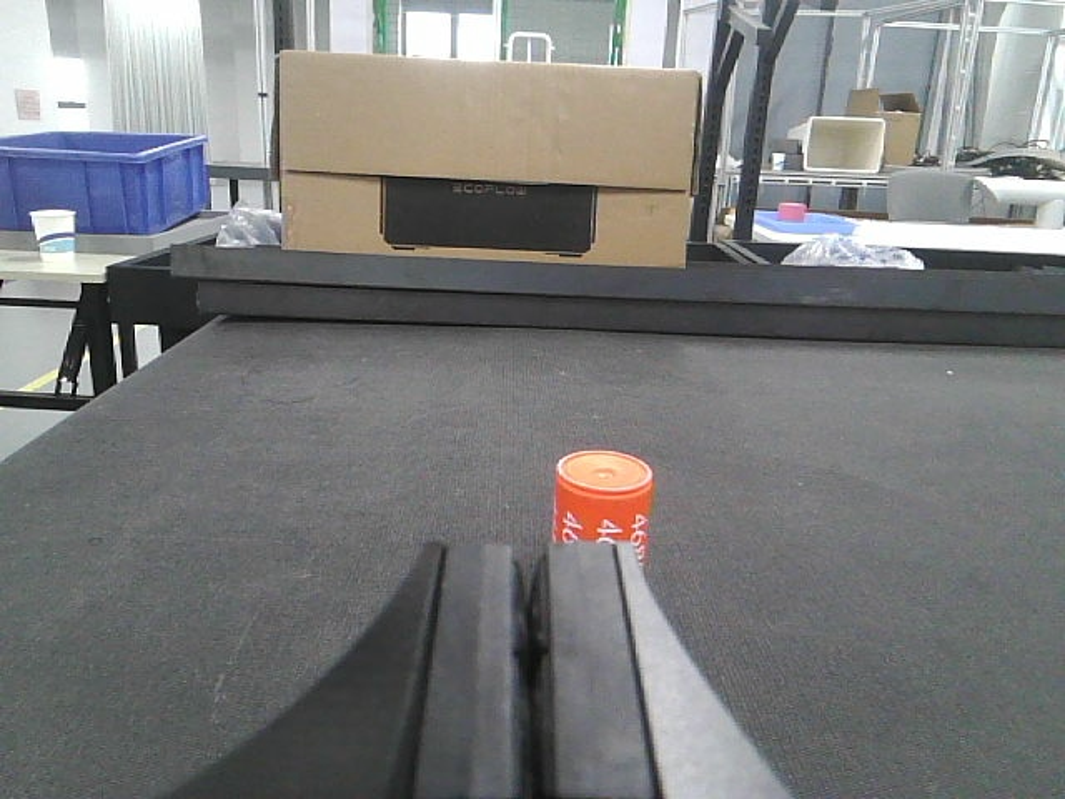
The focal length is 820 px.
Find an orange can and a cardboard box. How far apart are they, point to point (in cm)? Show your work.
Orange can: at (603, 505), depth ~ 36.7 cm
Cardboard box: at (488, 157), depth ~ 86.9 cm
Offset across the image ~ 28.9 cm
Depth offset = 86.9 - 36.7 = 50.2 cm
Straight-line distance = sqrt(offset across the image**2 + depth offset**2) = sqrt(28.9**2 + 50.2**2) = 57.9 cm
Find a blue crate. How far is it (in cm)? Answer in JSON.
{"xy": [104, 182], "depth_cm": 129.2}
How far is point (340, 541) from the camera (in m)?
0.452
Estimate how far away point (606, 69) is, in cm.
86.3
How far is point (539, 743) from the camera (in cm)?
7.4
